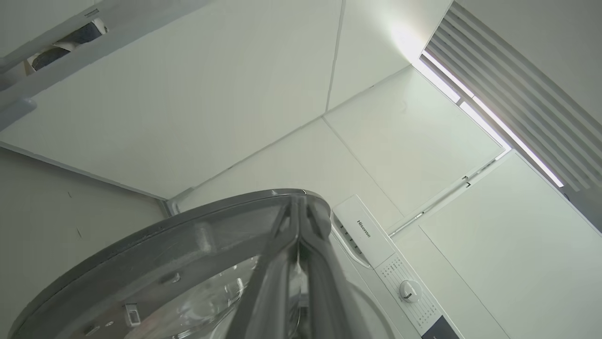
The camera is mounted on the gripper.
Point (70, 263) lies at roughly 25 in from the camera.
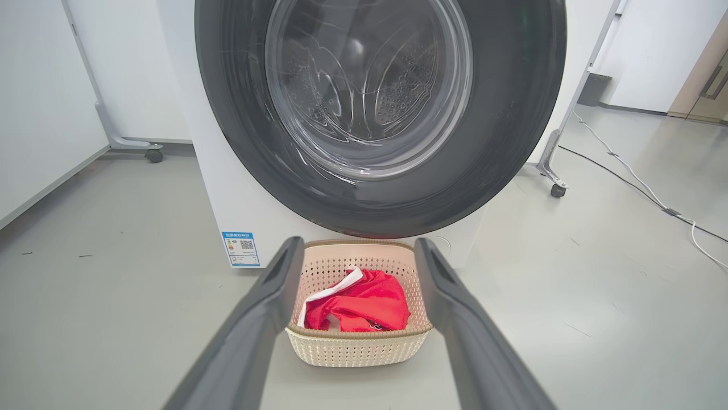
The basket @ (352, 348) lies at roughly 17 in from the camera.
